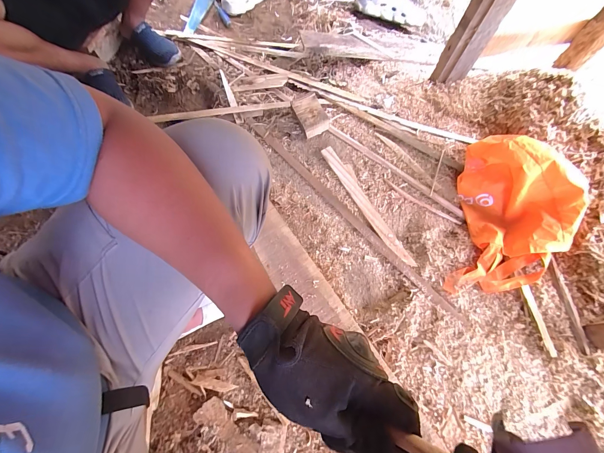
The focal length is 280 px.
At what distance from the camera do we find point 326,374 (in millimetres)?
202

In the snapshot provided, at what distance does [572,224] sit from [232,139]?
79.4 centimetres

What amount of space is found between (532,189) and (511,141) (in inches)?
5.10

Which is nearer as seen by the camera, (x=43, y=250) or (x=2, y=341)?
(x=2, y=341)

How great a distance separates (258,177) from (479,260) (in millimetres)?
648

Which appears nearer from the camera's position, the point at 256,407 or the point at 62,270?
the point at 62,270

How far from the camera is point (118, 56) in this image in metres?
1.011

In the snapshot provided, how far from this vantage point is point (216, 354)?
651mm

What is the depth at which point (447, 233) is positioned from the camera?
0.780 m

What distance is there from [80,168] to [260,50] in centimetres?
99.9

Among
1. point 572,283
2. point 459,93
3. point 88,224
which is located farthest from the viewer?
point 459,93

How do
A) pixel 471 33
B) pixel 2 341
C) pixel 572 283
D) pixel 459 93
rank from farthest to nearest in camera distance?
pixel 459 93 > pixel 471 33 > pixel 572 283 > pixel 2 341

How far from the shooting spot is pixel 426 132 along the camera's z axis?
87.9cm

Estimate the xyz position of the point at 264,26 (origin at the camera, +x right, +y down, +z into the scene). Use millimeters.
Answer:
(-153, -809, 1134)

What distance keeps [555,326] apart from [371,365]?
2.333 ft

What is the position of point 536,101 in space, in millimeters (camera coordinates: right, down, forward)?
(643, -343, 771)

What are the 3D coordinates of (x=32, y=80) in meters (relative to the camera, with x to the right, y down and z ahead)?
(-0.198, -0.107, 0.206)

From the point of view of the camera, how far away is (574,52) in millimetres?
968

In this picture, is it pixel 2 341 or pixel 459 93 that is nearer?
pixel 2 341

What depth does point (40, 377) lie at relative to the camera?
0.213 metres

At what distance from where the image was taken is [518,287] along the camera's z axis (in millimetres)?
683

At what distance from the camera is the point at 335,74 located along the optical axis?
3.199 feet

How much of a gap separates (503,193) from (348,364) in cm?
76.3
